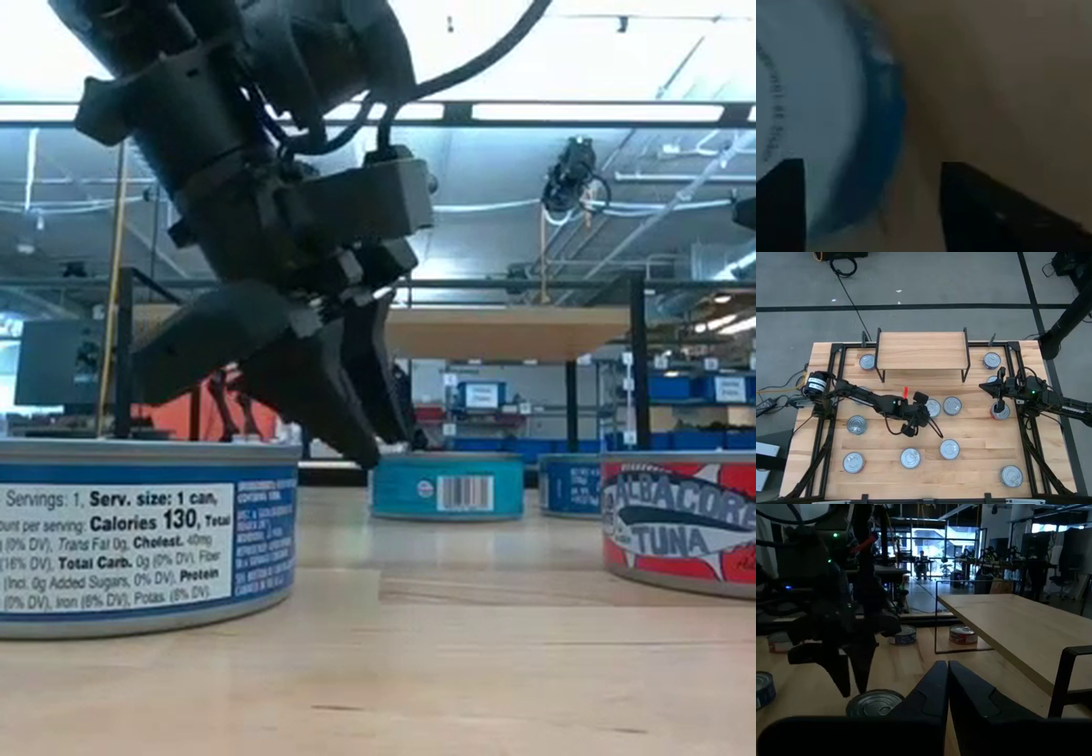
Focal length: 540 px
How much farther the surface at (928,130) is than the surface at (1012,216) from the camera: 5.7 cm.
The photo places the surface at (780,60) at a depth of 10.9 cm.
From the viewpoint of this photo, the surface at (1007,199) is 9.2 cm away.
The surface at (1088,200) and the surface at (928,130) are 4.0 cm apart.
